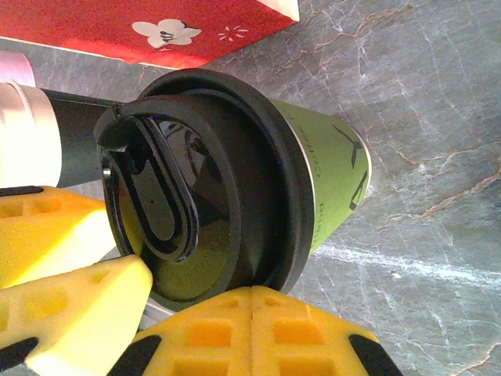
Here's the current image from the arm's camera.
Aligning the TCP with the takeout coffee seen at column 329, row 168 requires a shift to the right.
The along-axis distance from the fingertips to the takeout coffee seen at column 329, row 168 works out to 0.029 meters.
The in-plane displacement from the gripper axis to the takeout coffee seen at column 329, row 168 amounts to 0.026 meters right and 0.031 meters up.
